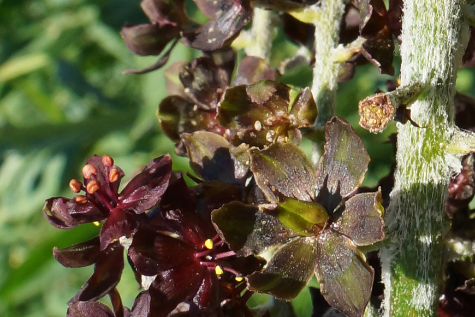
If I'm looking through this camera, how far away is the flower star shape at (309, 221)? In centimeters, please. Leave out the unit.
9.2
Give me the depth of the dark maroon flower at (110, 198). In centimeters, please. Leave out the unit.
9.8
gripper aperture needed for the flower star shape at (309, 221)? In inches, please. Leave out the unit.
0.6
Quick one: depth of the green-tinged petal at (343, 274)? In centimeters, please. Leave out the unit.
9.1
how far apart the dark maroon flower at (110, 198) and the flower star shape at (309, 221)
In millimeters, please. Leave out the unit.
19
